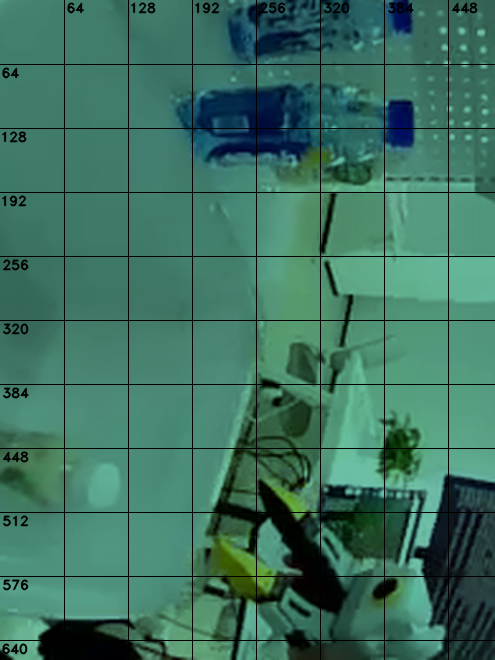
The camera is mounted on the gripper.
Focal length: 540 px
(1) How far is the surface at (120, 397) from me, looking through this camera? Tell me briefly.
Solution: 518 mm or so.
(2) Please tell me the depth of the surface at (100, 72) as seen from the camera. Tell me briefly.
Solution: 290 mm or so.
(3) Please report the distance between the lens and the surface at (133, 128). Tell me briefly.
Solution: Looks like 333 mm.
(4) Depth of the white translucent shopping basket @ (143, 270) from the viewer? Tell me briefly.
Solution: It's 474 mm away.
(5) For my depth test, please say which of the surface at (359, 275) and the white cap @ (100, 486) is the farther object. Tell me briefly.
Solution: The surface at (359, 275).
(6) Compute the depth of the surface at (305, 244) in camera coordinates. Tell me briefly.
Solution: I'd say 4238 mm.
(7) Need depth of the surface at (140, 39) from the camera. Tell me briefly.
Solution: It's roughly 388 mm from the lens.
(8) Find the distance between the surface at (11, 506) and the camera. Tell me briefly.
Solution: Maybe 440 mm.
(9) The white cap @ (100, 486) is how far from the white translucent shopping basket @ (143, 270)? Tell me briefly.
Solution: My estimate is 195 mm.
